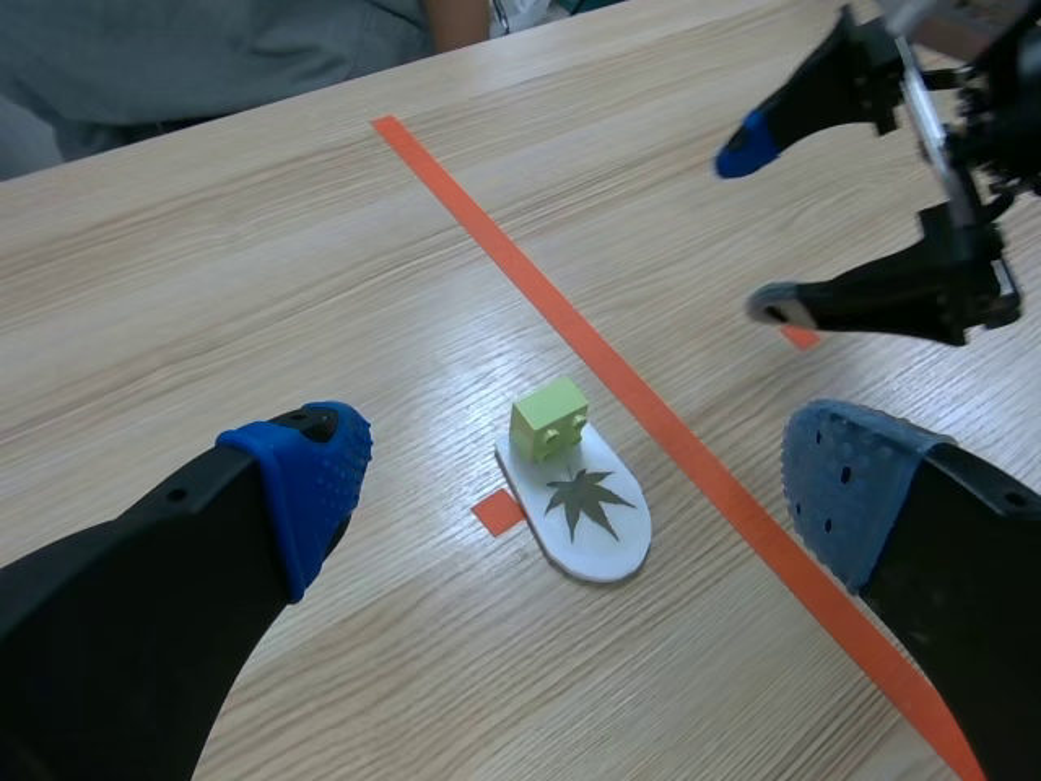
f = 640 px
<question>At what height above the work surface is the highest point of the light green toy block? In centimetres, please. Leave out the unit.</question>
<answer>3.7</answer>
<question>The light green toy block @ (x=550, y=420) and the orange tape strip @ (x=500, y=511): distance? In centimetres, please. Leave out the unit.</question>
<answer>5.2</answer>
